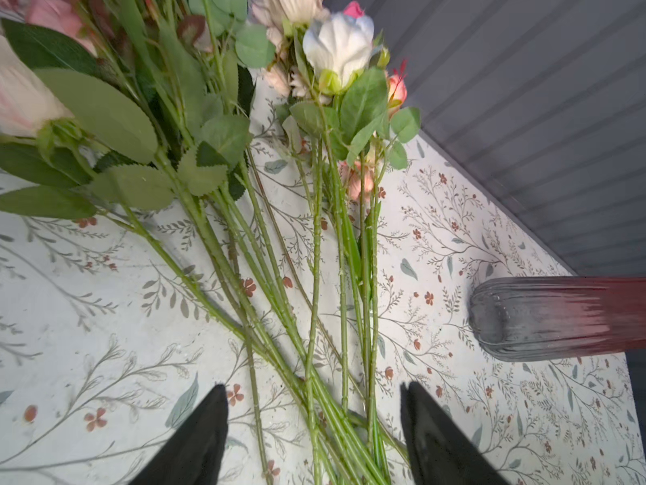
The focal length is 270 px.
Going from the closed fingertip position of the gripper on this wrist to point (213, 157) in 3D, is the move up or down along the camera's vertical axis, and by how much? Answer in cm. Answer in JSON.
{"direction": "up", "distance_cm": 10.6}

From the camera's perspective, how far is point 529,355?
0.336 meters

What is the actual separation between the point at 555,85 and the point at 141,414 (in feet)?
1.861

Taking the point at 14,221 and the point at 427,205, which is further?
the point at 427,205

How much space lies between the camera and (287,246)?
26.8 cm

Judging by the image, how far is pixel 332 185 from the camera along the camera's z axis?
0.265m

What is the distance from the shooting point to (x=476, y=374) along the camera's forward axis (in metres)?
0.360

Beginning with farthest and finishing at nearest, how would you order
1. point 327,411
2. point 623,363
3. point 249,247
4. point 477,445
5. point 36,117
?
point 623,363, point 477,445, point 249,247, point 327,411, point 36,117

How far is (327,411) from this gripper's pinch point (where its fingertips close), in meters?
0.148

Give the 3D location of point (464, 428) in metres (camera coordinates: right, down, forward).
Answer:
(0.167, 0.204, 0.325)

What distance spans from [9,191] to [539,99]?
22.77 inches

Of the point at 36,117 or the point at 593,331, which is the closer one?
the point at 36,117

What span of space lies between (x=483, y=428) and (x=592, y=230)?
1.482 ft

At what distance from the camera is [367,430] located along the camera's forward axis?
0.813 ft

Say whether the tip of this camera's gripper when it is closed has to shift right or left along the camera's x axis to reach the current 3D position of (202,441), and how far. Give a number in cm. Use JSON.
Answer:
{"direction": "left", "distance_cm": 2.9}

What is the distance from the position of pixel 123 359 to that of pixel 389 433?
0.244 meters

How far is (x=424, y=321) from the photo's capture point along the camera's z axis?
13.27 inches

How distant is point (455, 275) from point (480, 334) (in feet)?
0.254

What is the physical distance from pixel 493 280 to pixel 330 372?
0.268 meters

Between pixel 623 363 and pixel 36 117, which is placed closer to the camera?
pixel 36 117

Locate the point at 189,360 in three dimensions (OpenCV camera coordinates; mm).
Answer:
(-101, 83, 202)

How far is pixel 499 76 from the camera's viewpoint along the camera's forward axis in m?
0.387

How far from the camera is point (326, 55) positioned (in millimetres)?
228

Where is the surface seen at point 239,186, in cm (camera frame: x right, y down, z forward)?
(-7.8, -4.9, 24.9)

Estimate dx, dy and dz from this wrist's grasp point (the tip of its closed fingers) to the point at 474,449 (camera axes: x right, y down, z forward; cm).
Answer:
(4.0, -0.5, -2.8)

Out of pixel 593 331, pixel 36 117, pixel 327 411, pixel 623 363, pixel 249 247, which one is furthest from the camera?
pixel 623 363

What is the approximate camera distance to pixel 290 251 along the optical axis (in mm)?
268
